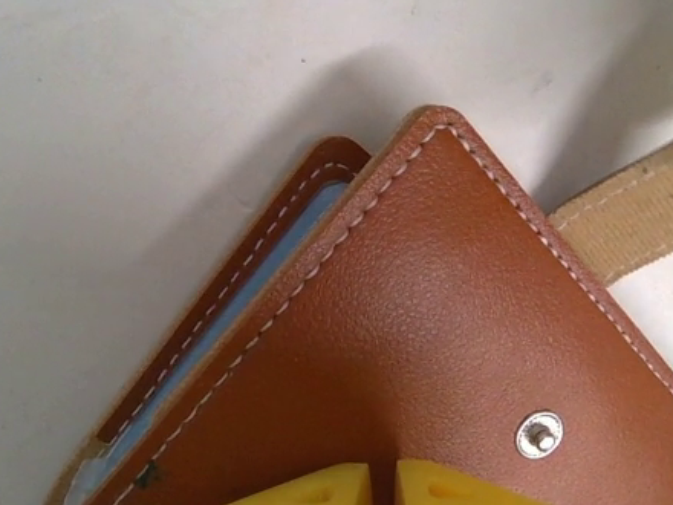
20 cm — is the snap stud located at (540, 435) closer than that to the camera? True or false?
True.
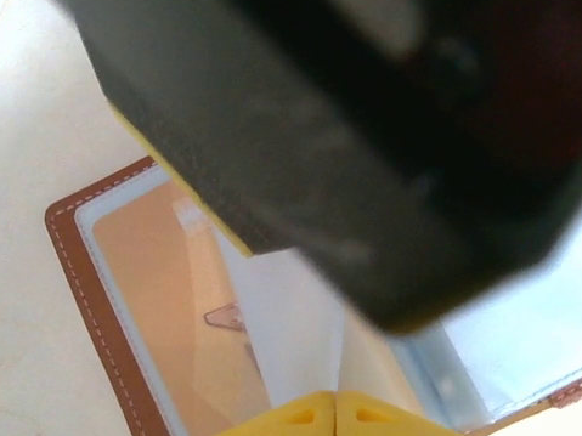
30 cm — is the open card holder located at (67, 256) closer than that to the camera? True or false?
True.
